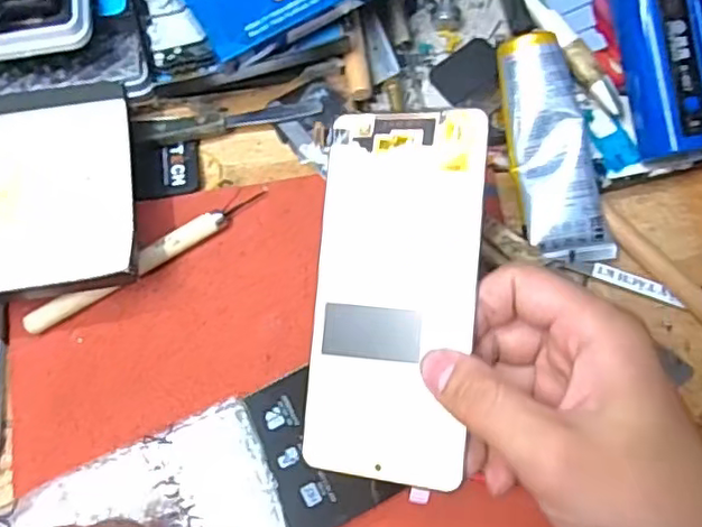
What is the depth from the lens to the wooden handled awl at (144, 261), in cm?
33.7
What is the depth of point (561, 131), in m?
0.328
